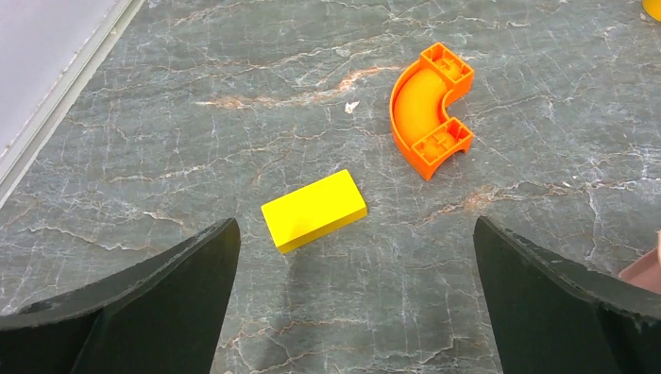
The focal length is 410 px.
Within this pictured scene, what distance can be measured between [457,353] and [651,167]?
0.150 metres

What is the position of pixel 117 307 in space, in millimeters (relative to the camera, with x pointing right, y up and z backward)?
(-39, -22, -79)

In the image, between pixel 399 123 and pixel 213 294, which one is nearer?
pixel 213 294

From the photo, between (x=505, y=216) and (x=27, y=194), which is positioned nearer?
(x=505, y=216)

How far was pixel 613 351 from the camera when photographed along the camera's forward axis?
6.5 centimetres

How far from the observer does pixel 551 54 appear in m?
0.255

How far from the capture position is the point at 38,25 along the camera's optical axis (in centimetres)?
33.5

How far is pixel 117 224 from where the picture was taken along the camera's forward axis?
236 mm

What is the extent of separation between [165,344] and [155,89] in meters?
0.225

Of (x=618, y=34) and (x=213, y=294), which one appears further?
(x=618, y=34)

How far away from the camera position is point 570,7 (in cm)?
27.2

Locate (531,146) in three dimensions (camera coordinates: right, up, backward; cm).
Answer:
(11.6, 2.3, -22.6)

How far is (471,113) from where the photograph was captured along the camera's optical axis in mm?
242

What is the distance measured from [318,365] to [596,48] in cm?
25.8

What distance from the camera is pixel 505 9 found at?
278 mm

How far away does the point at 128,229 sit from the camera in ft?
0.768

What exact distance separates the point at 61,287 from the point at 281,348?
0.122 m

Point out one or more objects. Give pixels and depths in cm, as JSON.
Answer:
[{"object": "grey marbled tabletop", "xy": [192, 63], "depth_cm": 28.7}, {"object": "flat yellow rectangular plastic block", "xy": [315, 209], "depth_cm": 21.2}, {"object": "grey veined table", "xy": [192, 91], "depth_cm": 27.5}, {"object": "orange curved plastic block", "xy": [432, 108], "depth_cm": 23.6}]
